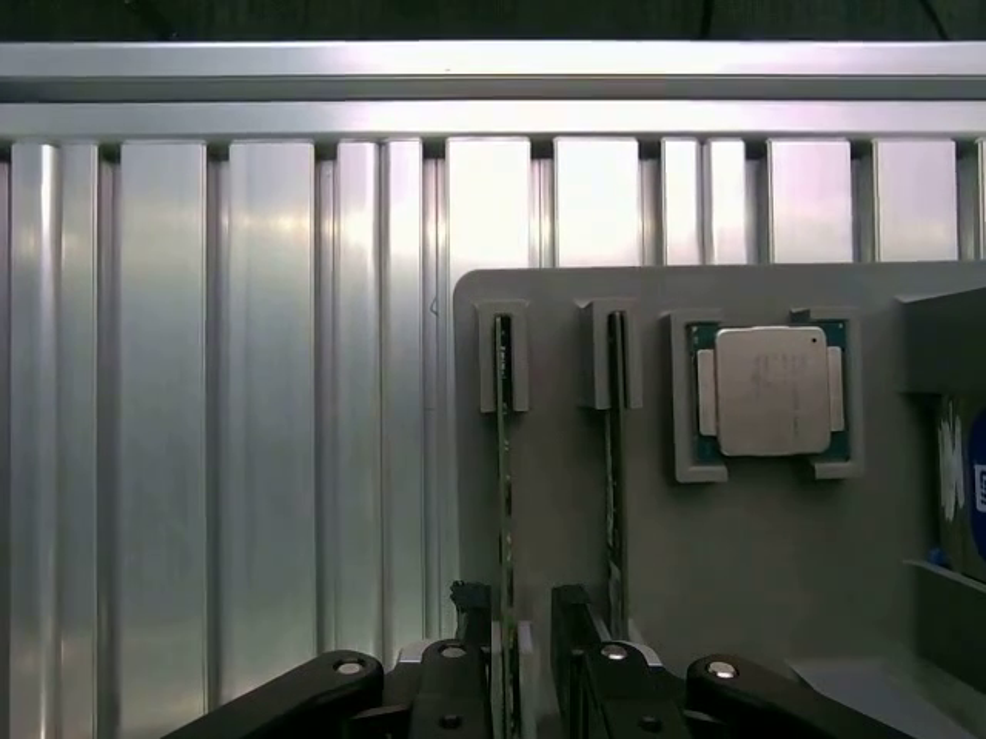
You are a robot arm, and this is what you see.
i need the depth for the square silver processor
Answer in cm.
roughly 20 cm
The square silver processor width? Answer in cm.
roughly 4 cm
